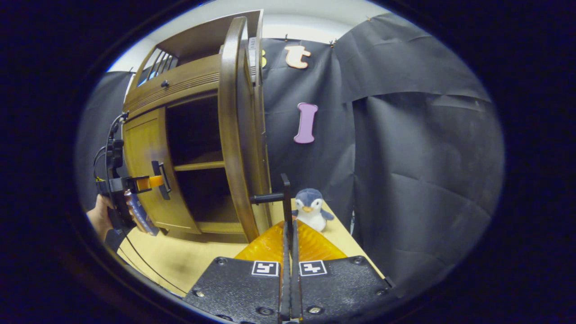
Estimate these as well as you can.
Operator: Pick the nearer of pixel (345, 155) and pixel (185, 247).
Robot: pixel (185, 247)
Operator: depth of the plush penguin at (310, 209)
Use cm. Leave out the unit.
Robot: 47.4
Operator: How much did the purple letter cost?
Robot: The photo can't show what the purple letter cost.
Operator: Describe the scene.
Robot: A fisheye view shows a wooden cabinet on the left and a stuffed penguin sitting on a light-colored surface near a gripper. Black sheeting covers the wall behind, with colorful letters on it. At the left, a hand is holding a black device with an orange part.
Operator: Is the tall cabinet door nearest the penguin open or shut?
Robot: It's open.
